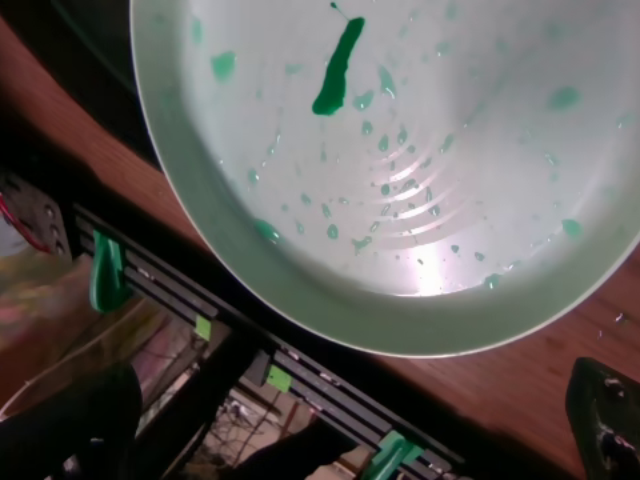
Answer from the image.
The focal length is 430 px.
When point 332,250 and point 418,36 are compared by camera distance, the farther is point 332,250.
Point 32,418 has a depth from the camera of 7.0 centimeters.
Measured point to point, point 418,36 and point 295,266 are 10.9 centimeters apart.
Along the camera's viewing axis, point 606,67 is 10.7 centimeters out.
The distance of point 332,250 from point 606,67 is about 11.5 centimeters.
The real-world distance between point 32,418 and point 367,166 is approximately 12.1 centimeters.
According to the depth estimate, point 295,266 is 19.9 centimeters from the camera.
